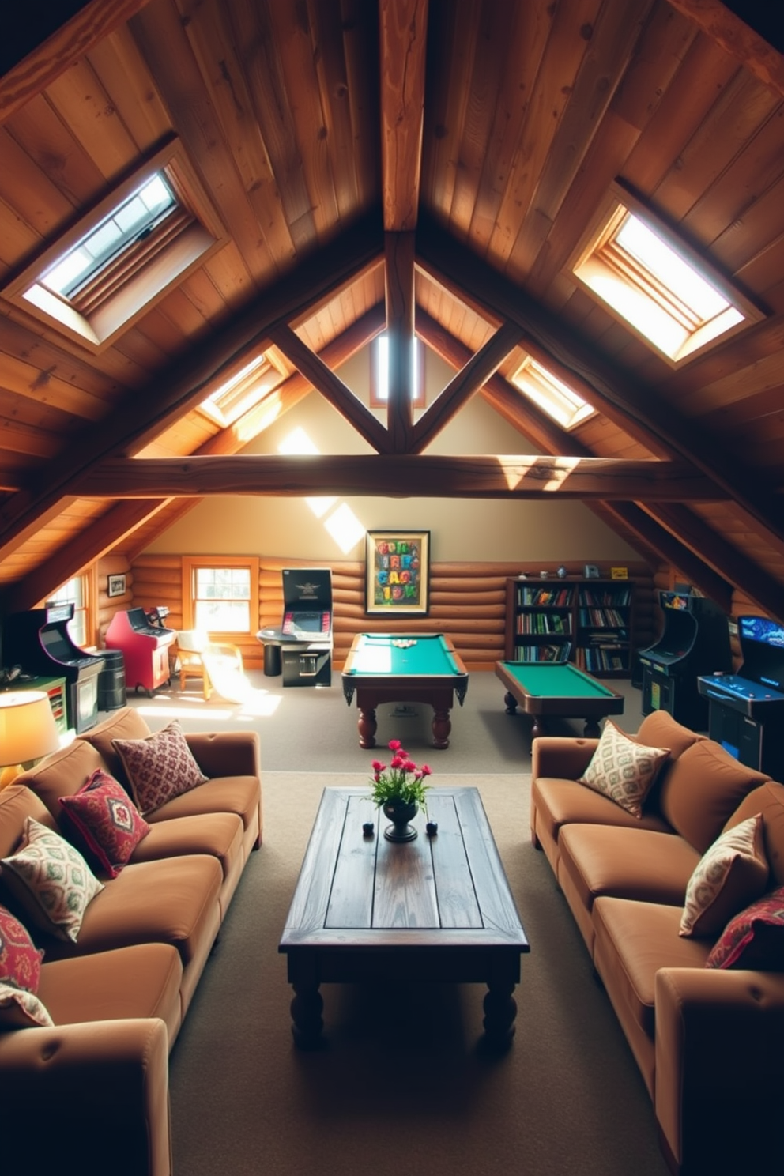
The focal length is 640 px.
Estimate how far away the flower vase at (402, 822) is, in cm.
323.0
